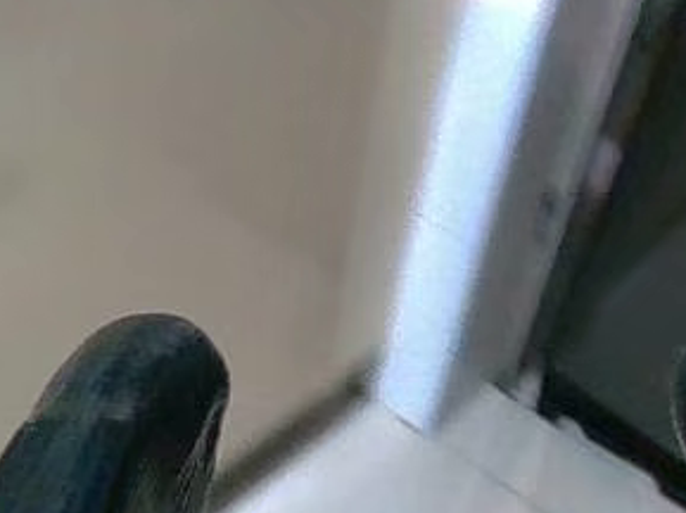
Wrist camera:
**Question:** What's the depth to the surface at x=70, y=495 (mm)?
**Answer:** 67

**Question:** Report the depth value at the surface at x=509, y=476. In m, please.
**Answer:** 1.055

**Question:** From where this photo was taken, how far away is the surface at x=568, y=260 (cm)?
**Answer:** 102.8

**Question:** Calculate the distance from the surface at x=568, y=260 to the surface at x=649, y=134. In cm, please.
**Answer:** 15.7

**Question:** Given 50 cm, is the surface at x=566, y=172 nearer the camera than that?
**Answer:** Nope.

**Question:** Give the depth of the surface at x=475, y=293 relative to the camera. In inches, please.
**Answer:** 37.5

